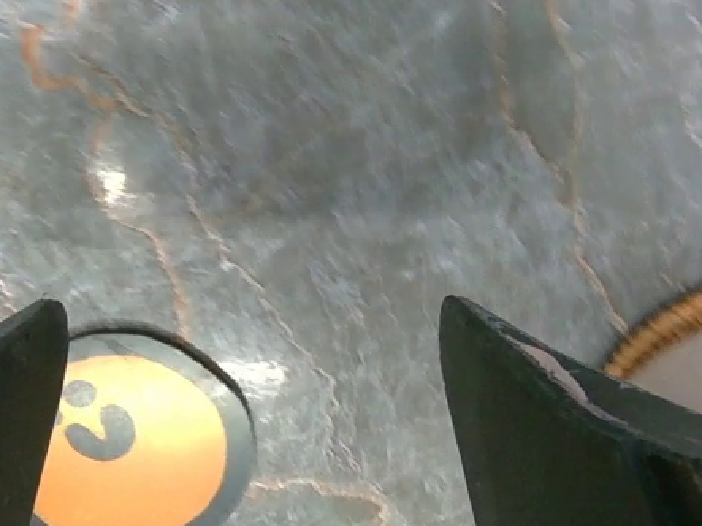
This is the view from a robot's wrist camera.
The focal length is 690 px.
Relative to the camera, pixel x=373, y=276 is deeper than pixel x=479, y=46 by 3 cm.
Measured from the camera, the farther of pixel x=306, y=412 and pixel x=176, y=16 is pixel x=306, y=412.
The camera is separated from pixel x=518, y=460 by 11 cm.
